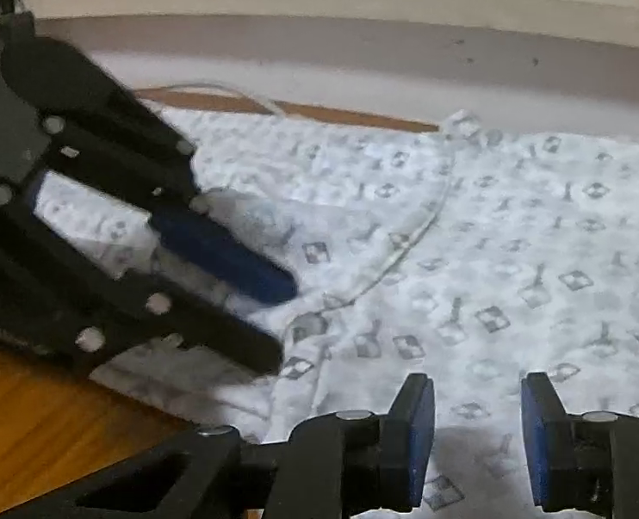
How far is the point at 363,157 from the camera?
388 millimetres

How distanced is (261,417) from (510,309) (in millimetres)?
101

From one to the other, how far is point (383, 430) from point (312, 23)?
1.551 feet

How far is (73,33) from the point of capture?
0.687m

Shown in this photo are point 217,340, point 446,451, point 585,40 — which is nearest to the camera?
point 446,451

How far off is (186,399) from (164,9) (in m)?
0.429

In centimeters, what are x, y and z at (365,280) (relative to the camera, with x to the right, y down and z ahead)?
(1.9, 0.8, 26.4)

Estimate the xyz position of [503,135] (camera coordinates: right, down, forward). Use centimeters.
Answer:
(11.0, -7.6, 37.4)

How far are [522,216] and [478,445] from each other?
0.514 ft

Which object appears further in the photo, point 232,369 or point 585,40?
point 585,40

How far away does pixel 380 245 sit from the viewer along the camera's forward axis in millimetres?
283

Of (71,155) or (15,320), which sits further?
(71,155)

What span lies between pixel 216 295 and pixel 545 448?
0.554 ft

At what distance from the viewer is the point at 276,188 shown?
0.364 m

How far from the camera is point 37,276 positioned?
19.7 centimetres

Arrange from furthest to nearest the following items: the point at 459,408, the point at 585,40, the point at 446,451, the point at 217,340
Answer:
the point at 585,40 → the point at 217,340 → the point at 459,408 → the point at 446,451

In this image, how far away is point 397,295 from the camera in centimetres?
25.6

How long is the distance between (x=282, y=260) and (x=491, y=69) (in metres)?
0.254

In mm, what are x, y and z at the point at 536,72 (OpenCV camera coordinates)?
(151, -134, 425)

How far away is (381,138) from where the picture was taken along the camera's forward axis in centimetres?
40.9

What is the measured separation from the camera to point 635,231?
0.868 ft

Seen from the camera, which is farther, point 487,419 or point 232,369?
point 232,369

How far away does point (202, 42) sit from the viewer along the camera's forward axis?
1.959 ft
